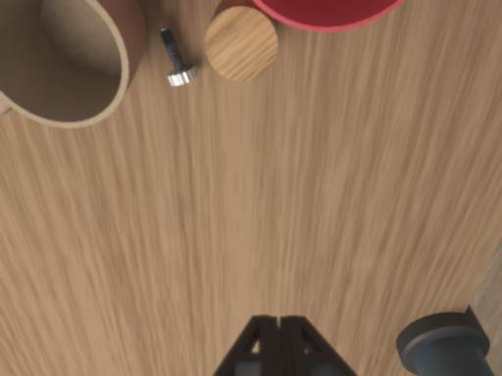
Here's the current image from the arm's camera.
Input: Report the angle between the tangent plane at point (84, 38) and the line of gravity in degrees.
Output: 90
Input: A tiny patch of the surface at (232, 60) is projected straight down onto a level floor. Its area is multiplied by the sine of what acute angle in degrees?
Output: 90
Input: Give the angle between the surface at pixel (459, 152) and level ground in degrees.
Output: 0
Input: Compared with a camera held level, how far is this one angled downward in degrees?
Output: 56
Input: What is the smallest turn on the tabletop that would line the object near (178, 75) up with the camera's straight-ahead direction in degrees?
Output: 17
